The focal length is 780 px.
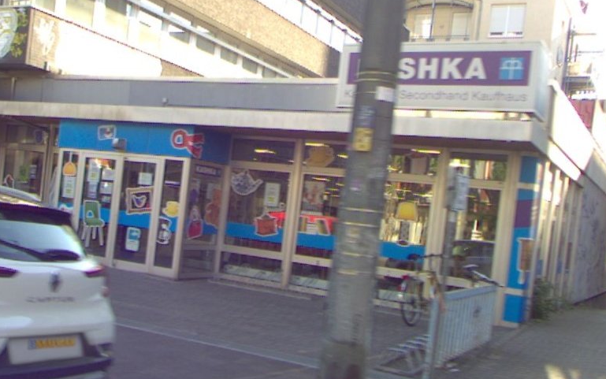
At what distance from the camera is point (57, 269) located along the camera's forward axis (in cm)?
463

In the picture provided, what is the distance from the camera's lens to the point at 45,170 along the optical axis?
1707 centimetres

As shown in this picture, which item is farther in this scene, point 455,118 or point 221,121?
point 221,121

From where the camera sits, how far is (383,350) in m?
10.0

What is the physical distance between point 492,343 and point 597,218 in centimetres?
1258

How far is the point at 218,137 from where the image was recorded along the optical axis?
14.9 m

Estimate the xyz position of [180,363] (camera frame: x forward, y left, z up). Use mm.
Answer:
(7729, 1253, -1701)

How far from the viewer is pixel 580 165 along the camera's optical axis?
1736 cm

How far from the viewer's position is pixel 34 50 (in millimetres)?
16944

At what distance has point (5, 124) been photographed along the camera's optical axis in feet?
58.4

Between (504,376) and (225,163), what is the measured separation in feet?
24.8

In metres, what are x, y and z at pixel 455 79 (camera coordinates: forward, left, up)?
(12.18, -2.22, 1.58)

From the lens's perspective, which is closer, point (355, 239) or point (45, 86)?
point (355, 239)

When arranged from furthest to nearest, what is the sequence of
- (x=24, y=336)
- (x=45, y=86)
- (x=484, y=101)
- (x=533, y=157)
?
(x=45, y=86)
(x=533, y=157)
(x=484, y=101)
(x=24, y=336)

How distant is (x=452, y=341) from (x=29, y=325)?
5.47 metres

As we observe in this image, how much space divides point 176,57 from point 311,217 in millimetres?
10848

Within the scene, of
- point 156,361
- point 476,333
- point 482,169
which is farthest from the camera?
point 482,169

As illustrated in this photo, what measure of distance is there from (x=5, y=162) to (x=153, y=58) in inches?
205

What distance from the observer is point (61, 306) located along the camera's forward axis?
15.0 feet

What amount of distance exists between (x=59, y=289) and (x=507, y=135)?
8509 millimetres

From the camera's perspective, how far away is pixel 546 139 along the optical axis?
1279 cm

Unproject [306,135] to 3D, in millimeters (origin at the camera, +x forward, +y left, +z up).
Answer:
(13193, -24, 873)

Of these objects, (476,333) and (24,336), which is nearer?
(24,336)
